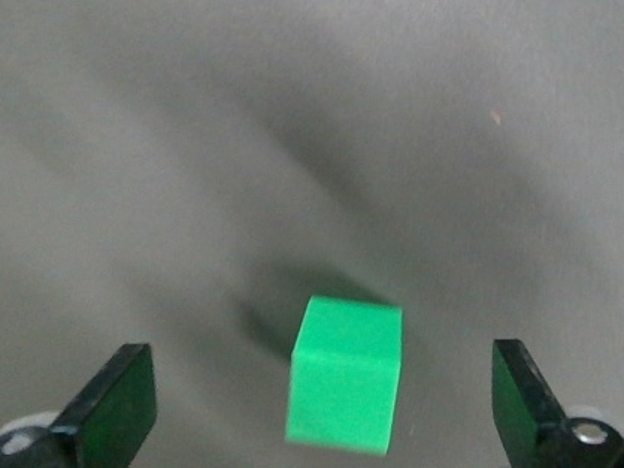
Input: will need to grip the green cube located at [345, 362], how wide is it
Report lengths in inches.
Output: 1.4 in
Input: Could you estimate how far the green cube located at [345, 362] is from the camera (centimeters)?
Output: 18.6 cm
